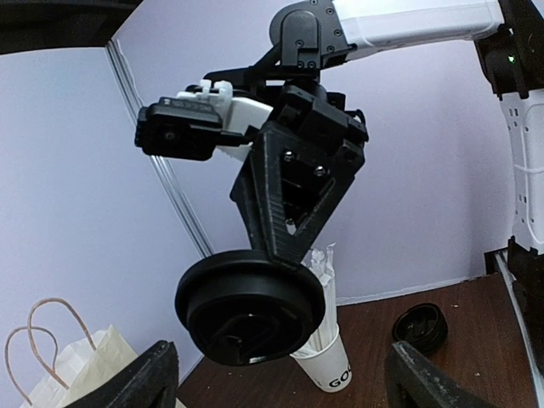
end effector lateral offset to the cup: Right by 7 centimeters.
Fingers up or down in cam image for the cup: Down.
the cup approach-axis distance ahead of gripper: 19 centimeters.
